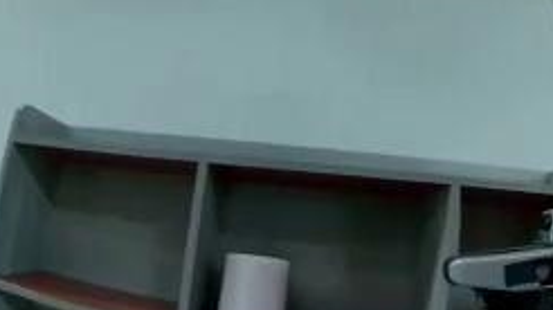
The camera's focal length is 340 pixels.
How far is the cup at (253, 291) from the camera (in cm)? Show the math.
Real size ≈ 7.9 cm
Edges: (222, 289), (287, 294)
Size in pixels = √((287 − 222)² + (294 − 289)²) = 65 px
Distance from the camera = focal length × real size ÷ size in pixels = 340 × 7.9 ÷ 65 = 41.3 cm
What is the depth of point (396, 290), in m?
0.469
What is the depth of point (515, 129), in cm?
51.1
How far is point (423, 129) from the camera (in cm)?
53.3
